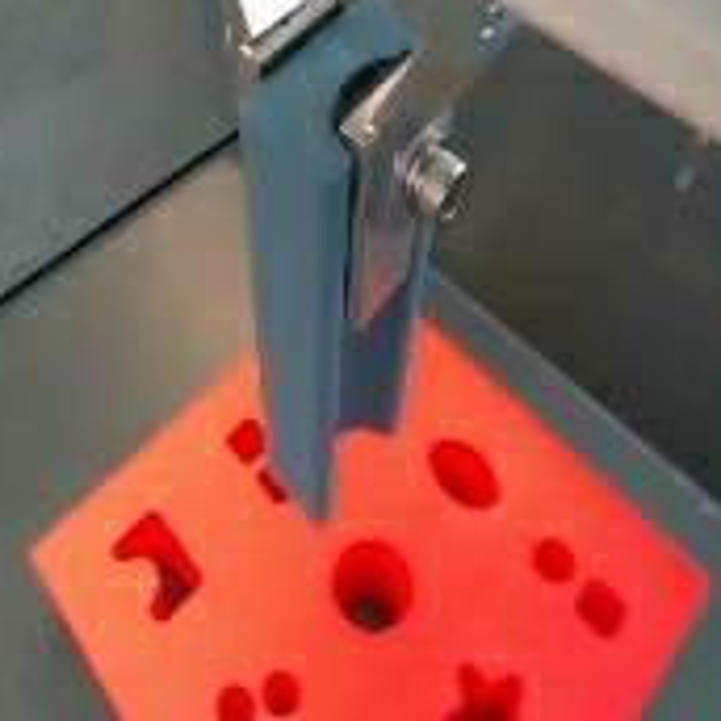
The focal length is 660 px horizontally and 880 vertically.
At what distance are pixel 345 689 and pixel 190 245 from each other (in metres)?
0.292

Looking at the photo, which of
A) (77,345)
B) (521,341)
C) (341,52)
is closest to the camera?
(341,52)

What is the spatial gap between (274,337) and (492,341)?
0.320 meters

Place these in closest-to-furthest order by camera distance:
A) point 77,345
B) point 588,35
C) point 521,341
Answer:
point 588,35
point 77,345
point 521,341

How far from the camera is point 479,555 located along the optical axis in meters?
0.315

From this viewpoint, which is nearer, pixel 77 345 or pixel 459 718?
pixel 459 718

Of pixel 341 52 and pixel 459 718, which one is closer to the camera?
pixel 341 52

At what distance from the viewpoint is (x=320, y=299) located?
134 millimetres

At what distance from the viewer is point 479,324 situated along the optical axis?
0.462 m

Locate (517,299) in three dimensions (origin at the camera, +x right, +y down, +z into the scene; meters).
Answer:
(0.104, -0.030, 0.451)

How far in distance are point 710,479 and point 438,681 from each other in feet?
0.698

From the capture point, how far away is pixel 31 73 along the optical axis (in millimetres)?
457

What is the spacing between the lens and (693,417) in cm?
39.5

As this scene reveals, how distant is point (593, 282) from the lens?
412mm

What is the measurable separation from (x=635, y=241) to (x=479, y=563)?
174 millimetres

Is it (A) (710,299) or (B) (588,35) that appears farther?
(A) (710,299)

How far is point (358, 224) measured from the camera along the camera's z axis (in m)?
0.125

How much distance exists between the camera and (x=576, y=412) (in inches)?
16.85

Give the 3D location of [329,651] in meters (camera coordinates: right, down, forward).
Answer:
(-0.014, 0.096, 0.284)

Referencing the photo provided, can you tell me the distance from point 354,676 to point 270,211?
197mm

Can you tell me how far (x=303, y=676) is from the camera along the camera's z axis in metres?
0.277

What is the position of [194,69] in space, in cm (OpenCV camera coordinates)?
(-13.6, -18.0, 53.1)

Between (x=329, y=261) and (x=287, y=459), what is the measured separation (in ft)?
0.219
